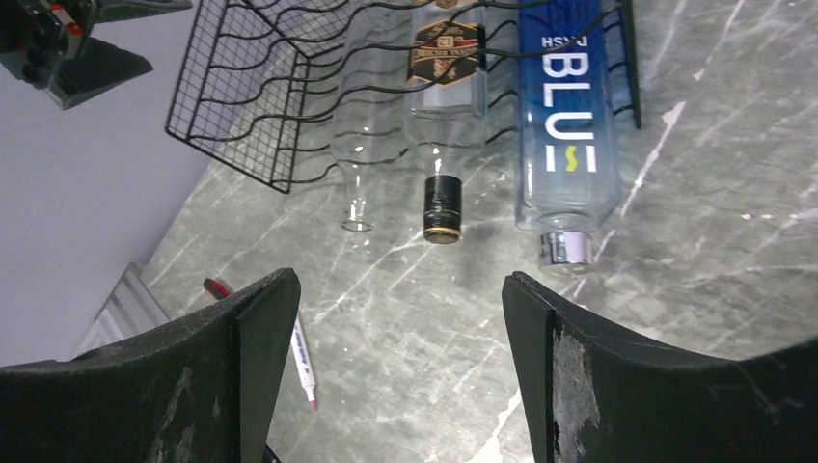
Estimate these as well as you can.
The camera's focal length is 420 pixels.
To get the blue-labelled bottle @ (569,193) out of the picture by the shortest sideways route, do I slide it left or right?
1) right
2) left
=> 1)
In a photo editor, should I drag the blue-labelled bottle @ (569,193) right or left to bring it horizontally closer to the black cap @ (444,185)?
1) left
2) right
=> 1)
